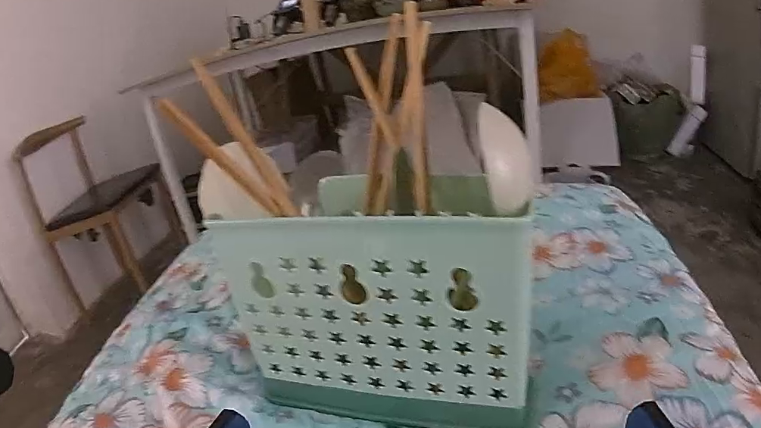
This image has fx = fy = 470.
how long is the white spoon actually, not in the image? 50 mm
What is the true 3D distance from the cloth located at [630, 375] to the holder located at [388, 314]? 162 mm
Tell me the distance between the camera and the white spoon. 197 mm
